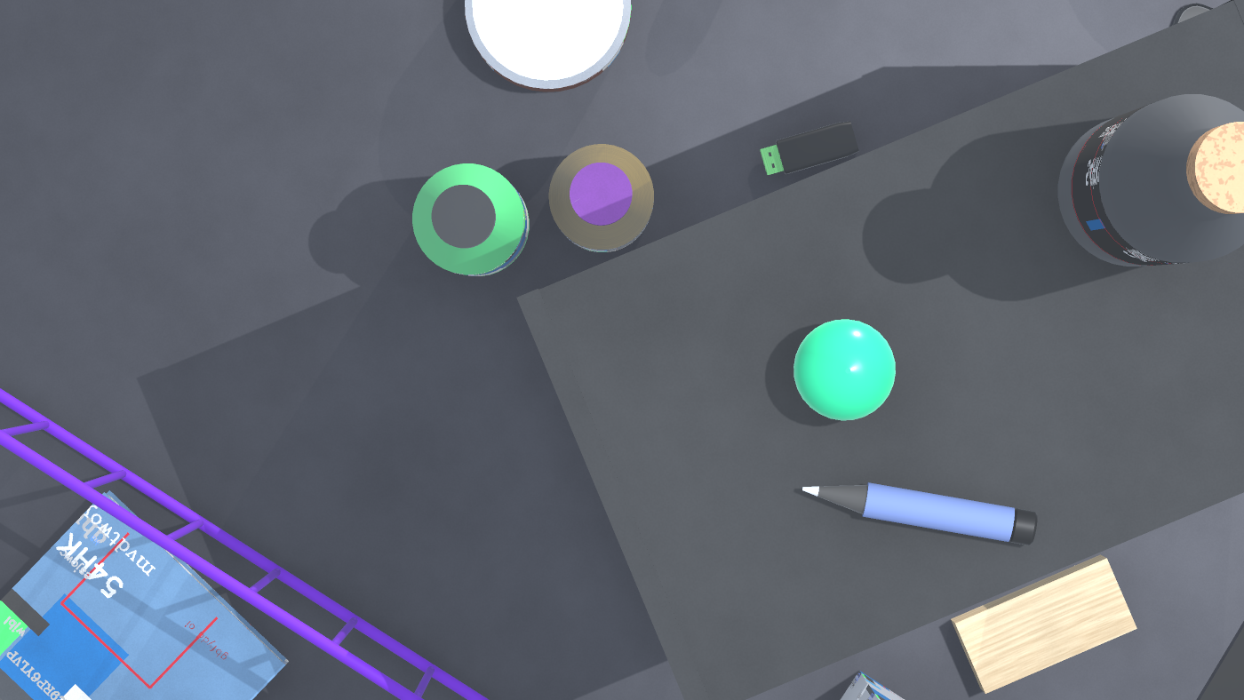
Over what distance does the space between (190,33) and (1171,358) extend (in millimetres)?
626

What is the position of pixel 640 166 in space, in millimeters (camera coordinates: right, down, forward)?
(9, -90, 1646)

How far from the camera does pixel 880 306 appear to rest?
1.34 metres

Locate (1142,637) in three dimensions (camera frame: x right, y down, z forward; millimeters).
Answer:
(271, 150, 1752)

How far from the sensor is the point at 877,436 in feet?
4.39

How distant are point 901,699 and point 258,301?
1.286 ft

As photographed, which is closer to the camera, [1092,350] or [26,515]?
[1092,350]

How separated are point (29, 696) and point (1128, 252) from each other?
723 millimetres

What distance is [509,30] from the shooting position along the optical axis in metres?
1.71

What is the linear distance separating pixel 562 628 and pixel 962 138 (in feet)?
1.65

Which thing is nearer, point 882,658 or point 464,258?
point 464,258

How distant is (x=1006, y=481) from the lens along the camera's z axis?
4.392 feet

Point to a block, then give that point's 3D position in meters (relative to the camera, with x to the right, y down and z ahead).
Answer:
(1043,624), at (0.217, 0.141, 1.729)

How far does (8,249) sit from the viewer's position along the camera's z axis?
1.75 metres

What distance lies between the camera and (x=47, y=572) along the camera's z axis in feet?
5.68

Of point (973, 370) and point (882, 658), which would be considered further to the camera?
point (882, 658)

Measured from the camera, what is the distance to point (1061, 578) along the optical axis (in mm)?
1728

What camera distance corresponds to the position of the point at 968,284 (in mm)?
1338
